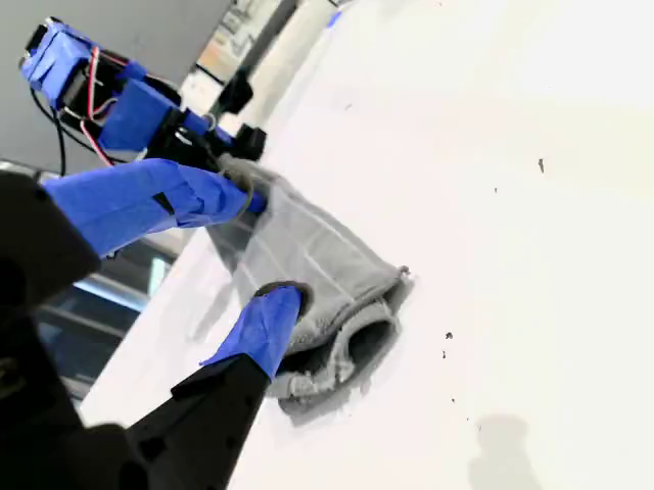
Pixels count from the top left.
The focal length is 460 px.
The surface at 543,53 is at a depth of 26 cm.
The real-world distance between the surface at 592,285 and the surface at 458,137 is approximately 14 cm.
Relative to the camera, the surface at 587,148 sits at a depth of 20 cm.
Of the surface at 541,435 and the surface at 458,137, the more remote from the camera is the surface at 458,137.
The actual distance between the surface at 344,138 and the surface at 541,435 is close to 33 cm.
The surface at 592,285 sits 17 cm from the camera.
